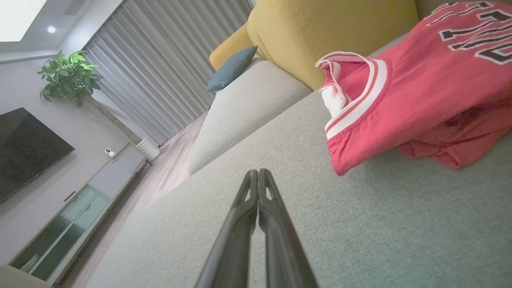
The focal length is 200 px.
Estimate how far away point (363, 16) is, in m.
0.47
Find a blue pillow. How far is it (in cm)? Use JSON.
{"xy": [230, 71], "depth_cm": 163.8}
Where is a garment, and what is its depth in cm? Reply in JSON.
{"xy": [420, 100], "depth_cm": 15.4}
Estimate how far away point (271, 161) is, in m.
0.32
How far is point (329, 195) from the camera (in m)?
0.21
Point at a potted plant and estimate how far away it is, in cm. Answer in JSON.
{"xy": [68, 74], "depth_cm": 257.1}
